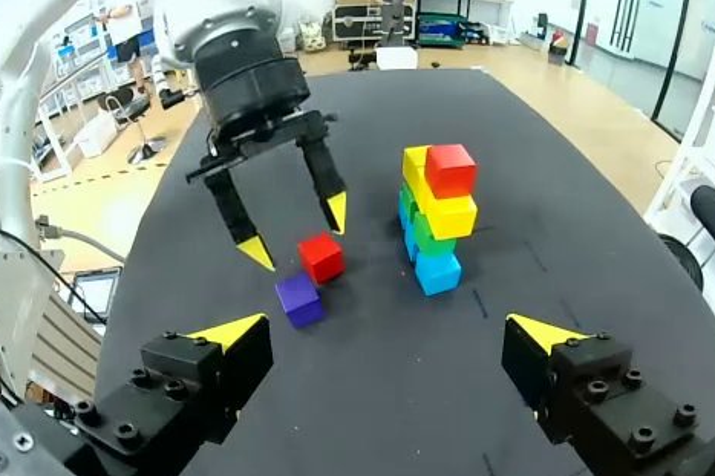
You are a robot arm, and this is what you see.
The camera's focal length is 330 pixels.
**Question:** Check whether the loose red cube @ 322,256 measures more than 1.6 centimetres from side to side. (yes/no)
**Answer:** Yes

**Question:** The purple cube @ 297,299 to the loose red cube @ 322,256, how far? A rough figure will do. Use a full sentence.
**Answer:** The actual distance between the purple cube @ 297,299 and the loose red cube @ 322,256 is close to 5 centimetres.

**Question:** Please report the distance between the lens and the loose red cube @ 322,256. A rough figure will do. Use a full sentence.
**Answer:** In camera coordinates, the loose red cube @ 322,256 has a depth of 27 centimetres.

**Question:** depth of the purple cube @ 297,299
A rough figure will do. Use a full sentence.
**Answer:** From where the picture was taken, the purple cube @ 297,299 is about 24 centimetres away.

